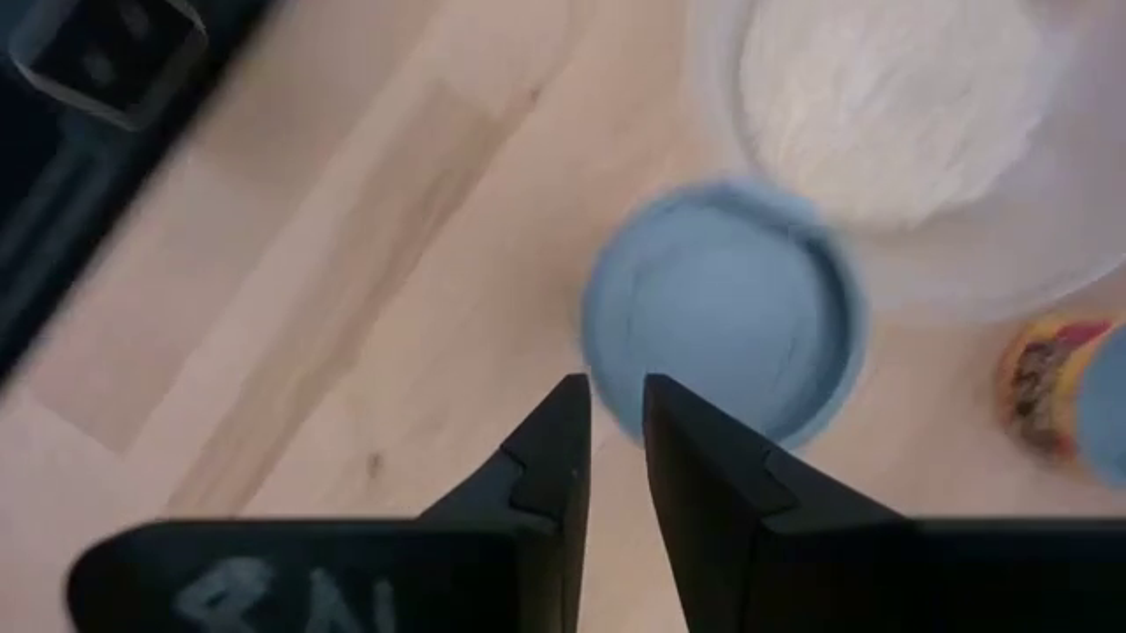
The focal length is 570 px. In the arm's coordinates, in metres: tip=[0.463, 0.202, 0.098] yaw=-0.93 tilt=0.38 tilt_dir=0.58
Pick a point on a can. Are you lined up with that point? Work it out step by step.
Can: pixel (1061, 378)
Where the gripper would land: (581, 373)
Error right in the image ≈ 0.163 m
Error up in the image ≈ -0.001 m
Image right, in the arm's axes = (cos(yaw), sin(yaw)) = (cos(-0.93), sin(-0.93)) = (0.598, -0.802)
Image up, in the arm's axes = (-sin(yaw), cos(yaw)) = (0.802, 0.598)
Move = error right × image right + error up × image up = 0.163 × (0.598, -0.802) + (-0.001) × (0.802, 0.598) = (0.097, -0.131) m
Goal = tip + move = (0.463, 0.202) + (0.097, -0.131) = (0.560, 0.071) m
Distance to move = √(0.097² + (-0.131)²) = 0.163 m
Lined up (within 0.02 m)? 0.163 ≥ 0.02, so no
